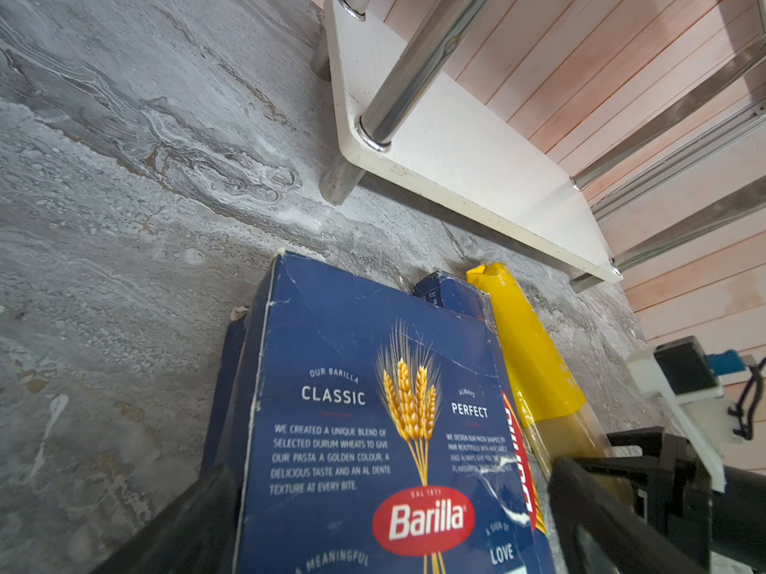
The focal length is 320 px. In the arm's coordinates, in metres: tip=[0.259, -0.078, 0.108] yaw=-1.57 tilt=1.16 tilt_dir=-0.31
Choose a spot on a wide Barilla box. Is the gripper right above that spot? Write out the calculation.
Wide Barilla box: pixel (364, 441)
Where the gripper would land: (345, 490)
Error right in the image ≈ 0.007 m
Error up in the image ≈ 0.016 m
Image right, in the arm's axes = (cos(yaw), sin(yaw)) = (cos(-1.57), sin(-1.57)) = (0.001, -1.000)
Image up, in the arm's axes = (-sin(yaw), cos(yaw)) = (1.000, 0.001)
Move = error right · image right + error up · image up = 0.007 · (0.001, -1.000) + 0.016 · (1.000, 0.001) = (0.016, -0.007) m
New position = tip + move = (0.259, -0.078) + (0.016, -0.007) = (0.275, -0.085) m
Length of the move = √(0.016² + (-0.007)²) = 0.017 m
Lined up (within 0.02 m)? 0.017 < 0.02, so yes
